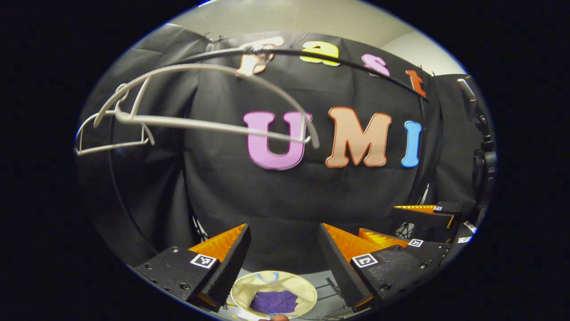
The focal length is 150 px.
Q1. camera to the surface at x=396, y=200 distance pls
A1. 53.6 cm.

Q2. Depth to the surface at x=365, y=130, please.
A2. 51.9 cm.

Q3. At what distance from the camera does the surface at x=299, y=257 appear?
A3. 60.5 cm.

Q4. How far off is the surface at x=260, y=249 from whoever took this picture?
A4. 61.3 cm.

Q5. If I'm looking through this camera, how far away is the surface at x=277, y=78?
A5. 53.1 cm.

Q6. Give me the range from the camera to the surface at x=207, y=134.
A6. 58.7 cm.

Q7. The surface at x=331, y=147 is how far from the camera?
A7. 54.8 cm.

Q8. How much distance lies between the surface at x=396, y=200 and the surface at x=365, y=130, point to point?
A8. 43.7 cm.

